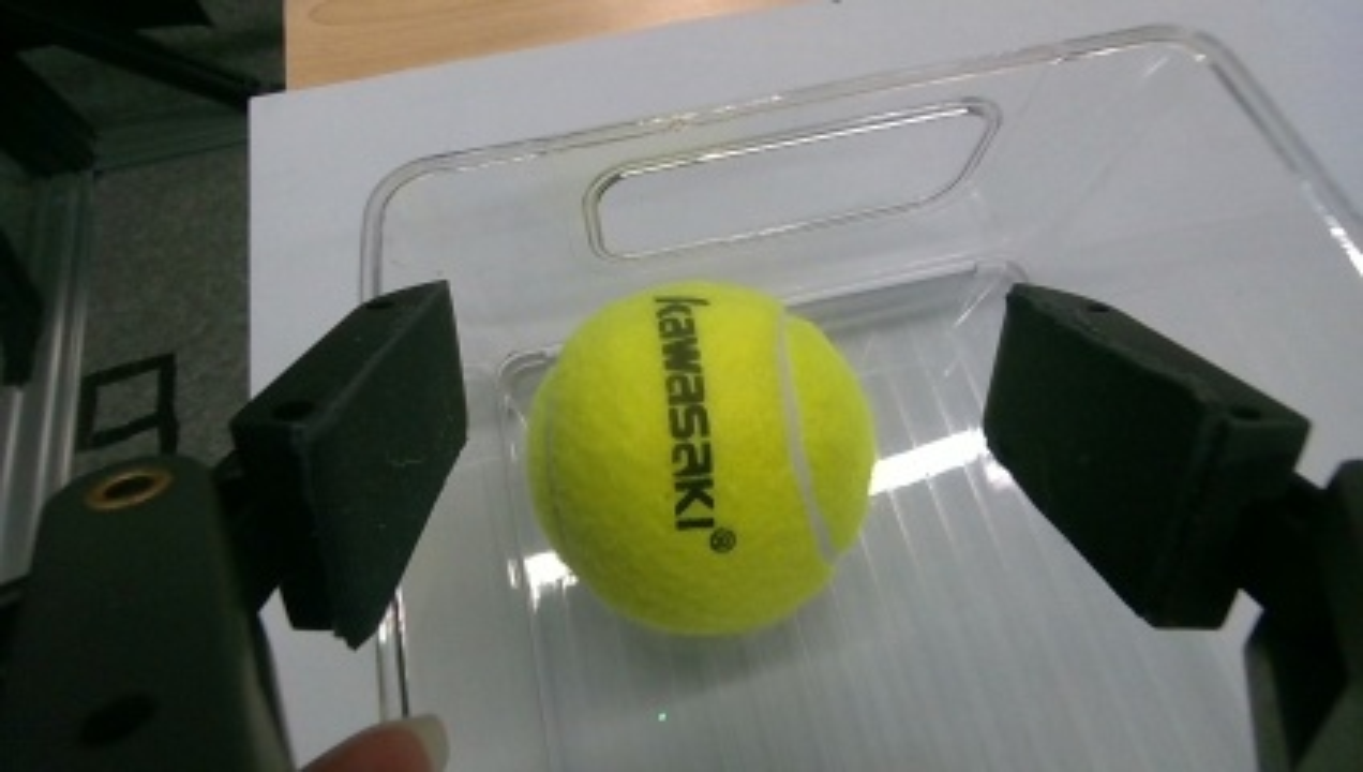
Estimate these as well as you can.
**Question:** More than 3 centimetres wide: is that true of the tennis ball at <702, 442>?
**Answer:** yes

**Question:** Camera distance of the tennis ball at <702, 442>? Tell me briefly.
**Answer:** In this image, the depth of the tennis ball at <702, 442> is roughly 10.9 centimetres.

